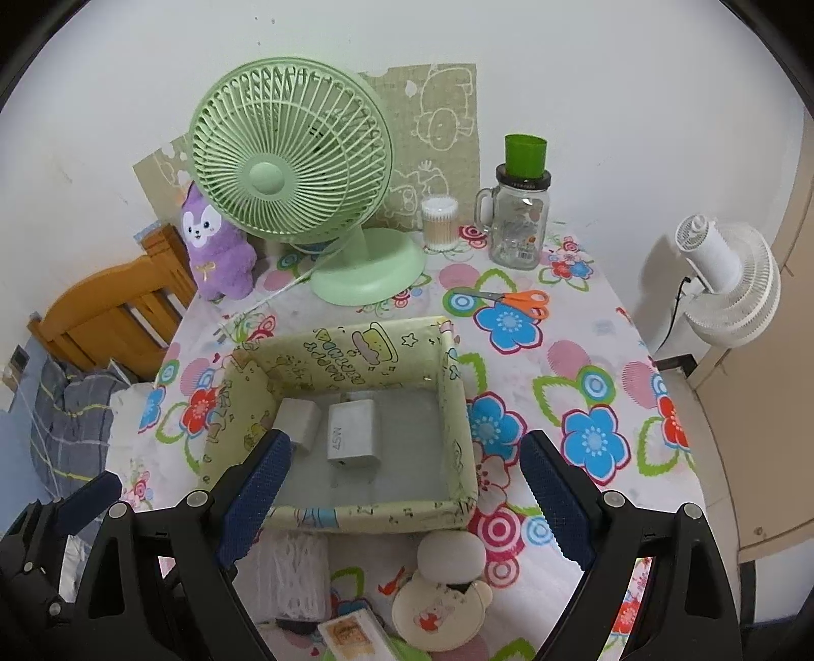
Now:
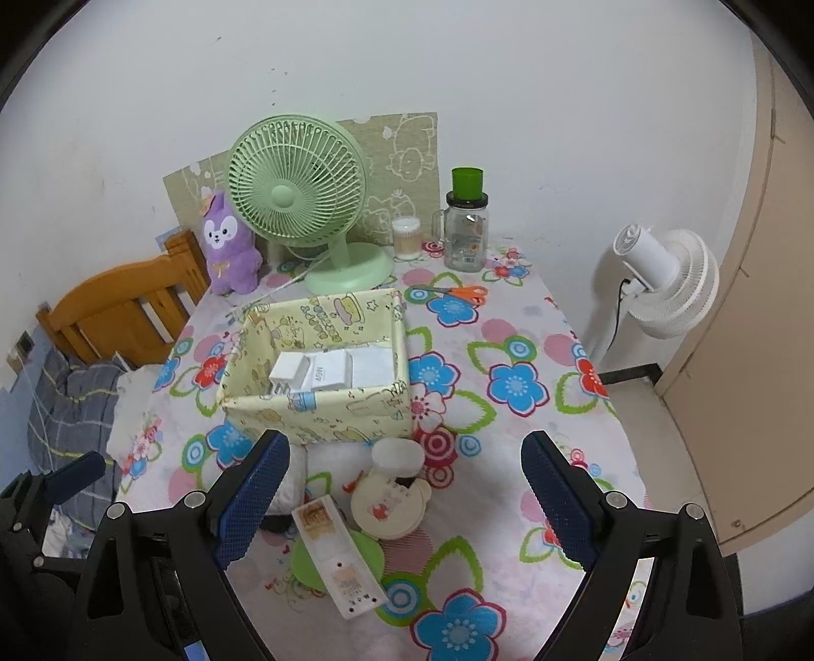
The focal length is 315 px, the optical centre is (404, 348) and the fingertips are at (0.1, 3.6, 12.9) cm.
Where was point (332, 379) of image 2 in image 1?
[356, 449]
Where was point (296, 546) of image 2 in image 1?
[327, 654]
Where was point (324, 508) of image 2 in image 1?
[360, 626]
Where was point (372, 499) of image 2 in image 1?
[418, 607]
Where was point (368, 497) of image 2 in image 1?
[413, 605]
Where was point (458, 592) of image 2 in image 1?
out of view
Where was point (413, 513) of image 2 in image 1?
[470, 622]
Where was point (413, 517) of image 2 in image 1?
[470, 627]
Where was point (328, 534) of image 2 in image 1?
[366, 655]
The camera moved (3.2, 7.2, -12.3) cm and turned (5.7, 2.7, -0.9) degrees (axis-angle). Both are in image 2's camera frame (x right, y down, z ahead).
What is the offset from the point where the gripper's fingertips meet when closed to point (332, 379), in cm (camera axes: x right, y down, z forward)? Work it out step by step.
In image 1: (356, 449)
Lens distortion: small
With the camera's turn undone = (356, 449) rotated by (-5.7, -2.7, 0.9) degrees = (337, 485)
Shift in y = 485 - 379 = 106 px
Pixels from centre = 485 - 348 = 137 px
Depth = (focal length * move down - pixels from centre * move ahead) / shift = (315 * 7.2 - 137 * (-12.3)) / 106 = (2268 - (-1685.1)) / 106 = 3953.1 / 106 = 37.3 cm
Right of the camera: about -8.8 cm
Down from the camera: about 3.7 cm
From the fingertips = (right, down, depth) - fingertips = (-8.8, 3.7, 37.3) - (0.1, 3.6, 12.9) = (-8.9, 0.1, 24.4) cm
Would the fingertips close on that exact spot? no
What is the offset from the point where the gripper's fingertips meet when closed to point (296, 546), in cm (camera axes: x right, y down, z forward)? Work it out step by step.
In image 1: (327, 654)
Lens distortion: too large to triangulate
Estimated depth: about 25.5 cm
Right of the camera: about -10.8 cm
Down from the camera: about 19.8 cm
From the fingertips = (right, down, depth) - fingertips = (-10.8, 19.8, 25.5) - (0.1, 3.6, 12.9) = (-10.9, 16.2, 12.6) cm
Would the fingertips close on that exact spot? no
